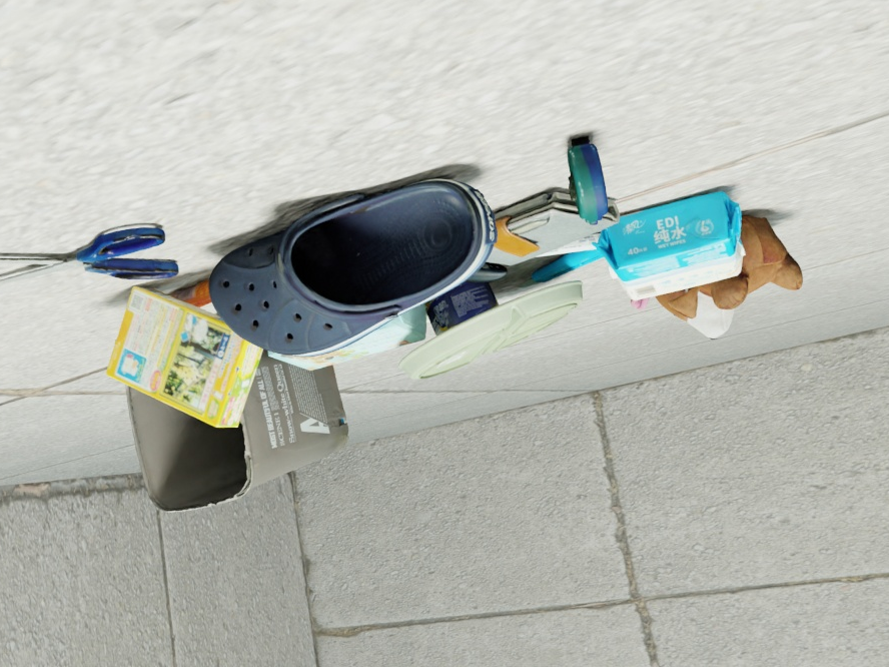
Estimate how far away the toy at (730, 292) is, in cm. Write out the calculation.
Edges: (674, 316), (771, 225)
Actual size ~ 14.9 cm
Size in pixels = sqrt((771 - 674)**2 + (316 - 225)**2) = 133 px
Focal length ~ 920 px
Depth = focal length * actual size / size in pixels = 920 * 14.9 / 133 = 103.1 cm
